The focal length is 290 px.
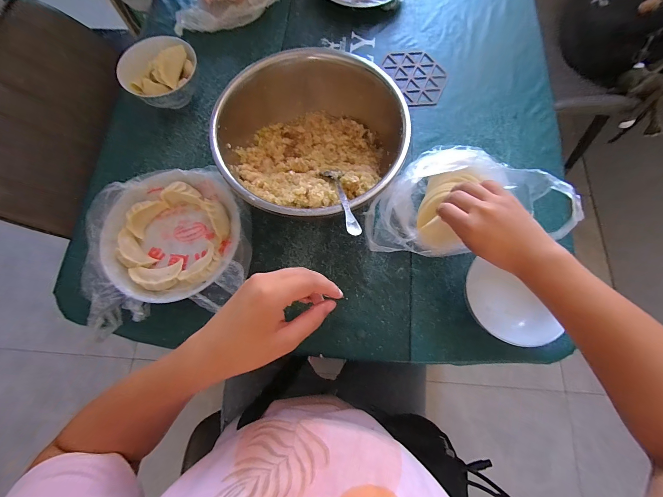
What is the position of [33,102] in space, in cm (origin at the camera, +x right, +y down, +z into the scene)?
(-55.5, -27.3, 53.5)

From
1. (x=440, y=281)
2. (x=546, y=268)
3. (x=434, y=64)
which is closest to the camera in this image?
(x=546, y=268)

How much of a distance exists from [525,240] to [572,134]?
1.132 m

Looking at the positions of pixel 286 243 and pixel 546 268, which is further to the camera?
pixel 286 243

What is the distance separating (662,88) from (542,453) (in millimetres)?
1145

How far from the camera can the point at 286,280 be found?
242 mm

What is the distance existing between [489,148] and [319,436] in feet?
1.621

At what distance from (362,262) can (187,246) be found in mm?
261

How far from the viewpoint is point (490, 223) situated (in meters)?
0.309

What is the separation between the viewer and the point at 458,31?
22.23 inches

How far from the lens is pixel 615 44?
83.7 centimetres

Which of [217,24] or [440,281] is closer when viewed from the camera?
[440,281]

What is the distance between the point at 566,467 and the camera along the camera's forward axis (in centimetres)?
93.5

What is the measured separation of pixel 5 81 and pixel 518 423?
5.210 feet

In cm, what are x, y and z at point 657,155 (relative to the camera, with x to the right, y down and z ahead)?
(117.4, -33.6, 103.5)

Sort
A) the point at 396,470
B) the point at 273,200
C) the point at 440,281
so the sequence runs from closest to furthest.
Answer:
the point at 396,470 < the point at 273,200 < the point at 440,281

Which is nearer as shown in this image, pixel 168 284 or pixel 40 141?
pixel 168 284

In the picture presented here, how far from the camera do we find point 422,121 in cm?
50.3

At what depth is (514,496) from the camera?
97.4cm

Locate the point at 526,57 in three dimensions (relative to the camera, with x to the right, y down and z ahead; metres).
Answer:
(0.360, -0.352, 0.529)

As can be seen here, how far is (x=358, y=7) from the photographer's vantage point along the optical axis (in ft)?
1.879

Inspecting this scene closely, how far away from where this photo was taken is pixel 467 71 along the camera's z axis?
1.734 ft

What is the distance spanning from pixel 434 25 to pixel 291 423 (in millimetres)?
717
